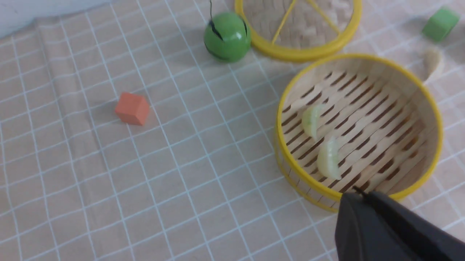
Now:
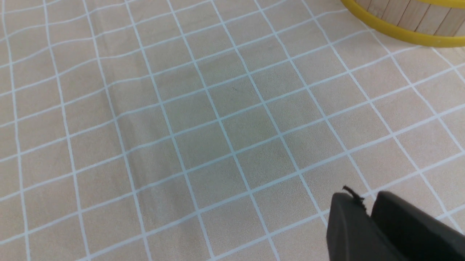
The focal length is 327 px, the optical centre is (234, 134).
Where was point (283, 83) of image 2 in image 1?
[233, 251]
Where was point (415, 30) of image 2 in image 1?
[330, 207]
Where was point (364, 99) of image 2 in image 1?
out of view
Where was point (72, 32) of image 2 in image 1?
[66, 201]
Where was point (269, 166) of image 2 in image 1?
out of view
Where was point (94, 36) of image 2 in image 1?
[84, 206]
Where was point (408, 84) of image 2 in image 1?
[325, 252]
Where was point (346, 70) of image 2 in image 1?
[280, 238]
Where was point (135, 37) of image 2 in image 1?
[118, 206]
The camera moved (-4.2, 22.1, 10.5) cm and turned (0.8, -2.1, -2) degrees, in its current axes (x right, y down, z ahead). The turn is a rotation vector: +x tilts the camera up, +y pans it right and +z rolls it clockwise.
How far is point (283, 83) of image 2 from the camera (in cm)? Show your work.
In image 1: (233, 251)
Lens distortion: small
Corrected for the turn = (233, 251) rotated by (-0.8, 2.1, 2) degrees = (241, 256)
Disparity in y = 256 - 83 = 173 px
Pixels from centre = 256 - 134 = 122 px
Depth = (focal length × move down - pixels from centre × move ahead) / disparity = (327 × 22.1 - 122 × 10.5) / 173 = (7226.7 - 1281) / 173 = 5945.7 / 173 = 34.4 cm
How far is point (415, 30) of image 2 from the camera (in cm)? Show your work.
In image 1: (330, 207)
Lens distortion: small
Corrected for the turn = (330, 207) rotated by (-0.8, 2.1, 2) degrees = (341, 216)
Disparity in y = 216 - 30 = 186 px
Pixels from centre = 216 - 134 = 82 px
Depth = (focal length × move down - pixels from centre × move ahead) / disparity = (327 × 22.1 - 82 × 10.5) / 186 = (7226.7 - 861) / 186 = 6365.7 / 186 = 34.2 cm
